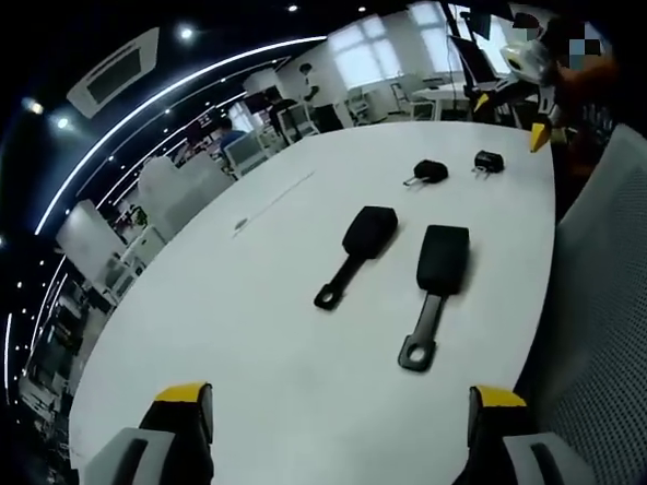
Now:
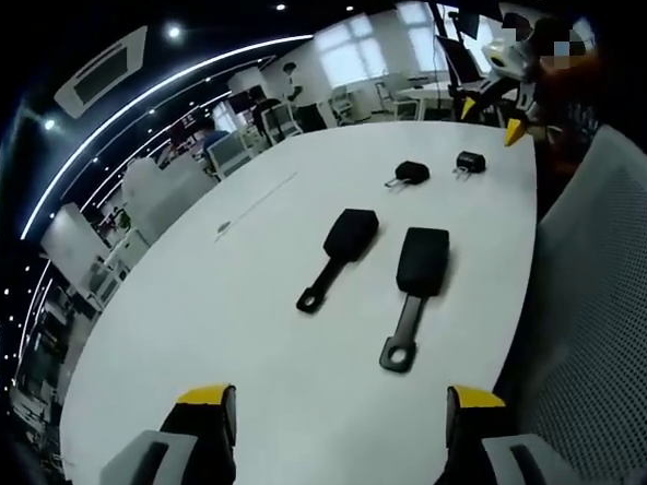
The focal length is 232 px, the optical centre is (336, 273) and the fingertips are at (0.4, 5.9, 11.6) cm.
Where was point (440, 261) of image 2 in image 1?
[460, 259]
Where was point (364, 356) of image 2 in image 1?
[383, 354]
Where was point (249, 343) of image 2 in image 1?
[265, 339]
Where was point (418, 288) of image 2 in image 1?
[438, 287]
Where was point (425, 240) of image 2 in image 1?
[445, 238]
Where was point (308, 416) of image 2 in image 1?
[323, 415]
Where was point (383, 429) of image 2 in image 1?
[400, 430]
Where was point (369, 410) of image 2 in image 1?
[387, 409]
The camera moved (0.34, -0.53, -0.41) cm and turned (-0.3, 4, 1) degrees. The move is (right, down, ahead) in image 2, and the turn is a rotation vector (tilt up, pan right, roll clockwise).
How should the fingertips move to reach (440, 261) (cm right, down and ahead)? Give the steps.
In image 1: (460, 259)
Lens distortion: too large to triangulate
Estimated depth ≈ 21.4 cm
Right of the camera ≈ 10.3 cm
Down from the camera ≈ -1.2 cm
From the fingertips = (right, down, depth) − fingertips = (10.3, -1.2, 21.4) − (0.4, 5.9, 11.6) = (9.9, -7.1, 9.8) cm
Would the fingertips close on that exact spot? no
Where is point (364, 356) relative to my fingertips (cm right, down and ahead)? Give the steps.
In image 1: (383, 354)
Lens distortion: small
With the camera's turn undone = (383, 354) rotated by (0.3, -4, -1) degrees = (368, 351)
Disparity in y = 351 − 356 = -5 px, too small to triangulate
Estimated depth ≈ 20.2 cm
Right of the camera ≈ 2.5 cm
Down from the camera ≈ 7.6 cm
From the fingertips = (right, down, depth) − fingertips = (2.5, 7.6, 20.2) − (0.4, 5.9, 11.6) = (2.1, 1.7, 8.6) cm
Would the fingertips close on that exact spot? no
